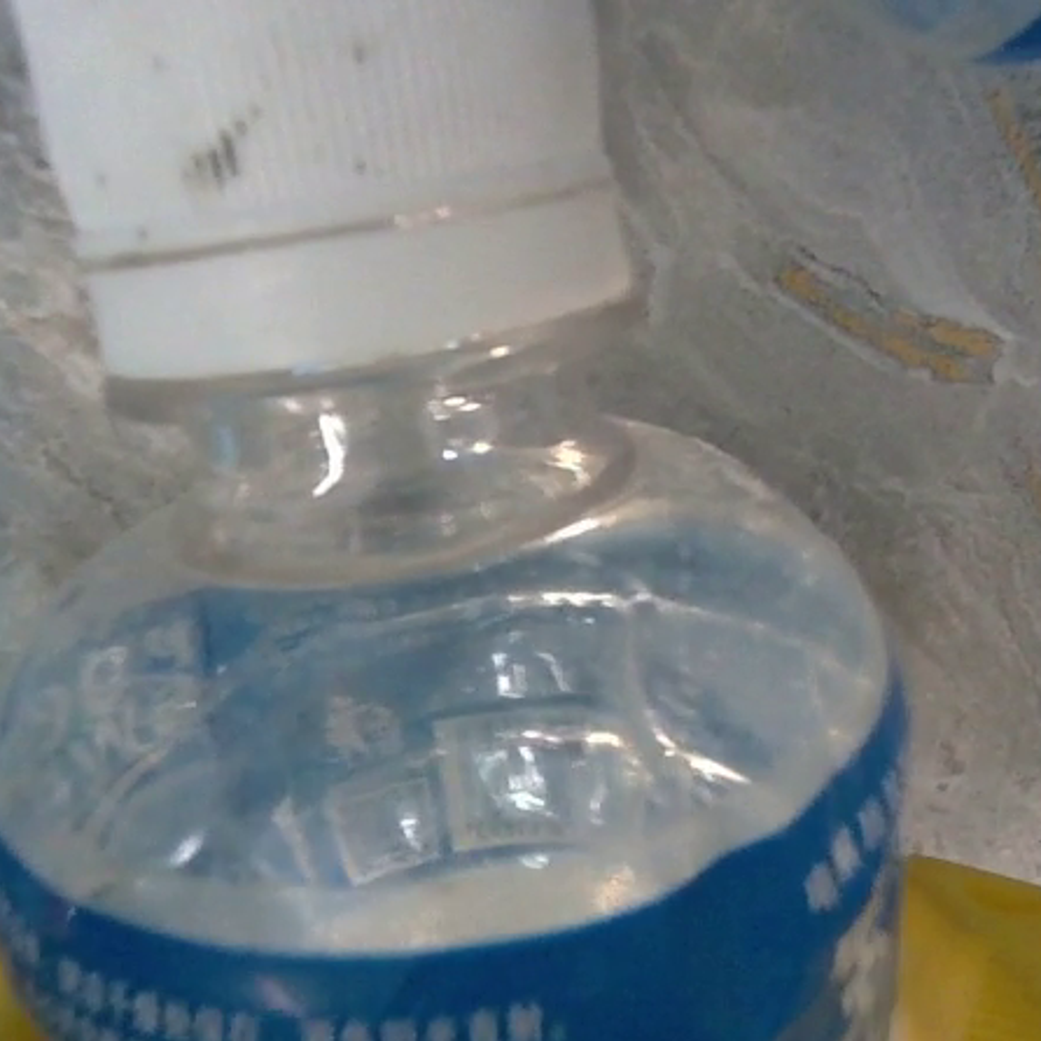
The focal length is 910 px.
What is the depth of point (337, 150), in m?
0.073
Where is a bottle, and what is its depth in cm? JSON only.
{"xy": [528, 748], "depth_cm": 7.1}
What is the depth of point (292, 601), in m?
0.082
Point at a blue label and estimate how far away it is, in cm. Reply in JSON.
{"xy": [493, 1021], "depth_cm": 5.2}
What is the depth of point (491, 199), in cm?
7.7
